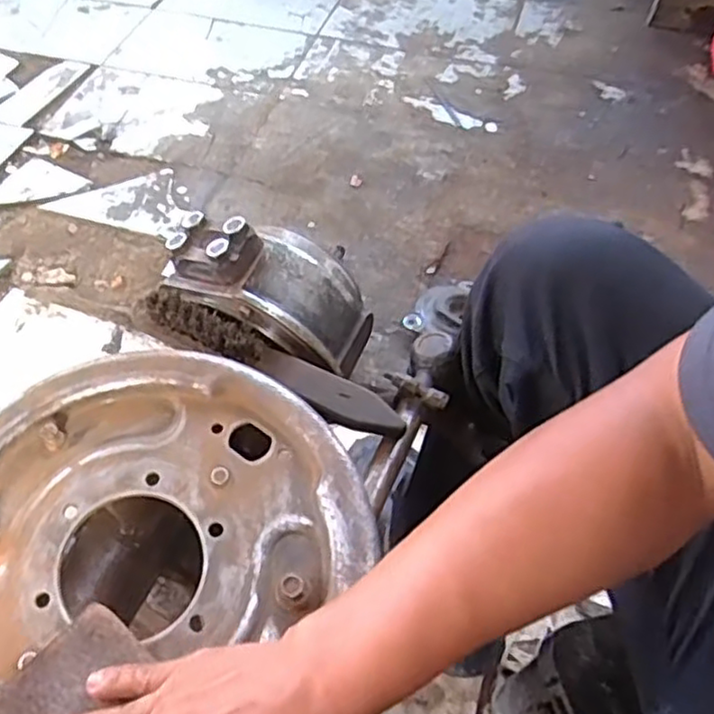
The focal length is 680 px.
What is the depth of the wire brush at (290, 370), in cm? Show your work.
Edges: (145, 298), (400, 433)
True size parallel to the image plane ≈ 21.7 cm
Size in pixels = sqrt((400 - 145)^2 + (433 - 298)^2) = 289 px
Depth = focal length * true size / size in pixels = 680 * 21.7 / 289 = 51.1 cm
